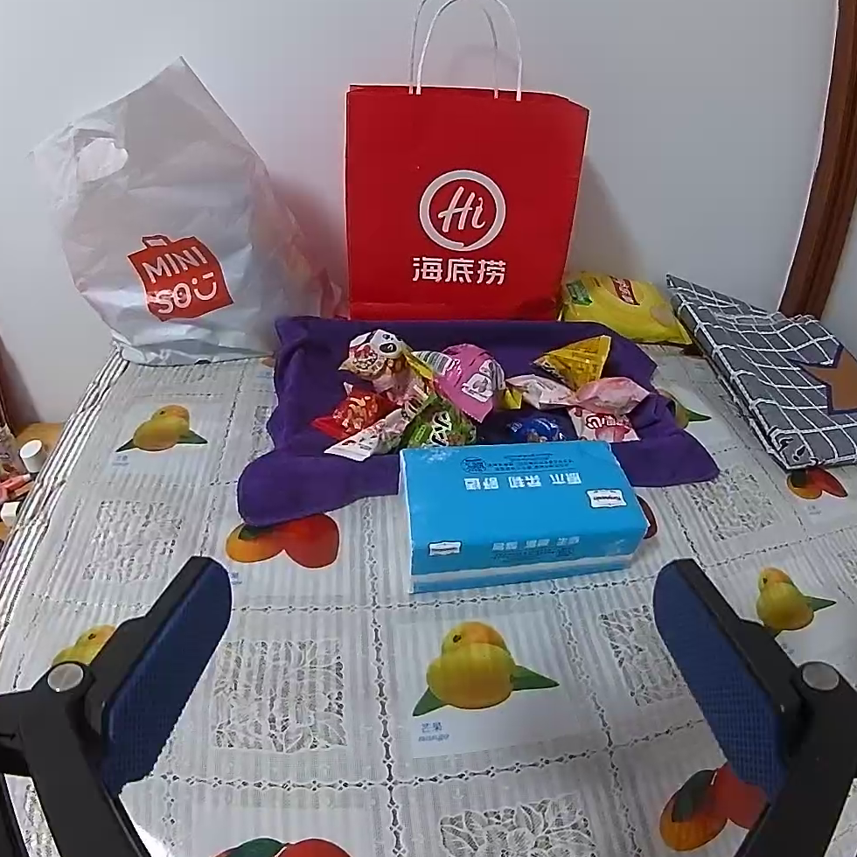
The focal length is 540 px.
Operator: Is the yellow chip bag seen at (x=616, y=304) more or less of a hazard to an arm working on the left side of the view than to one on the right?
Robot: Less.
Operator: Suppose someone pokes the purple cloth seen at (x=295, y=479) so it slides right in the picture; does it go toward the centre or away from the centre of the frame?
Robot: Toward the centre.
